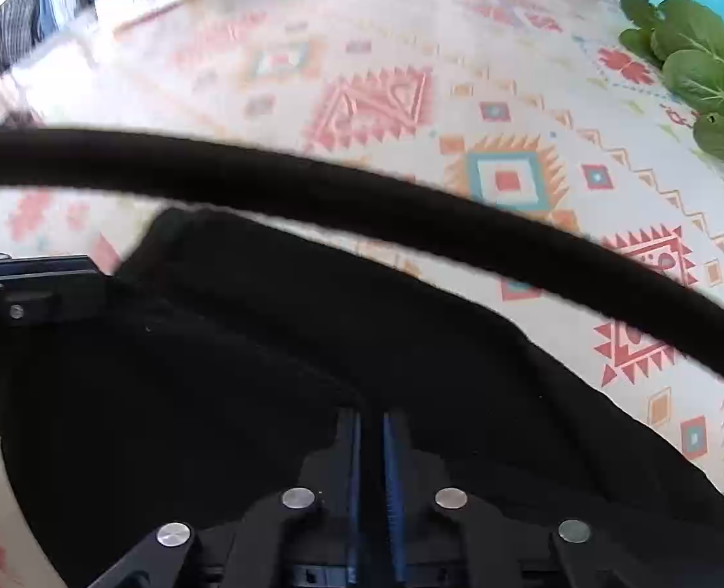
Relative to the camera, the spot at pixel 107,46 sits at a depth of 37.5cm.
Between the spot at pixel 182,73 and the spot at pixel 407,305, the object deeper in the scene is the spot at pixel 182,73.
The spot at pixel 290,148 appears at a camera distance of 23.7cm.
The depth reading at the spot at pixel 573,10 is 32.1cm.
